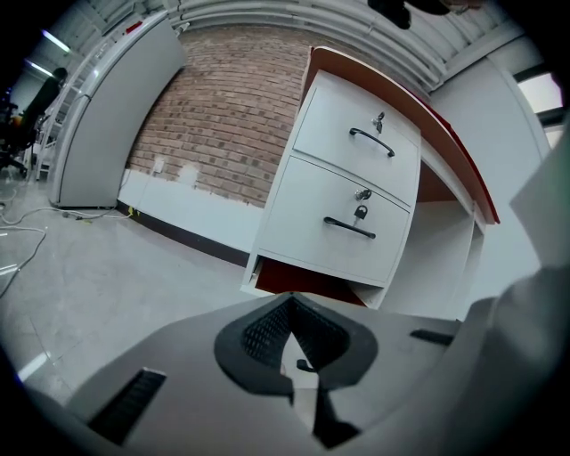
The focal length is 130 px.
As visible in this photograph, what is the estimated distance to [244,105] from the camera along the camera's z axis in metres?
0.710

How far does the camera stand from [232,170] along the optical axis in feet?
2.460

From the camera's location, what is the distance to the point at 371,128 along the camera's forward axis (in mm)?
225

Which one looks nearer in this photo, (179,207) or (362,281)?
(362,281)

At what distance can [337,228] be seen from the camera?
0.238m

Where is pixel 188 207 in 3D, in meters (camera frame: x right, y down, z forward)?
(-0.618, -0.128, 0.717)

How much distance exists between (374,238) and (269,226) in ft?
0.663

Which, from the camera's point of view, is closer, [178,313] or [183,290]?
[178,313]

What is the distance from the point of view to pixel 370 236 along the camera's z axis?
231mm

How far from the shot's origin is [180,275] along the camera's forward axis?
45.6cm

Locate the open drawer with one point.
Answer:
[297, 281]

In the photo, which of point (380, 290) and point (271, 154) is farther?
point (271, 154)

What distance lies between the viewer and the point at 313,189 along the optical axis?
227mm

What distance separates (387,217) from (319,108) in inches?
10.45

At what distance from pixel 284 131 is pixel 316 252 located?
841 millimetres

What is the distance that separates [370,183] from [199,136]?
103.7 centimetres

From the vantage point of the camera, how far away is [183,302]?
34.1 cm

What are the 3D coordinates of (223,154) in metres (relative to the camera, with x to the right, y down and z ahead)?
(-0.402, -0.458, 0.735)
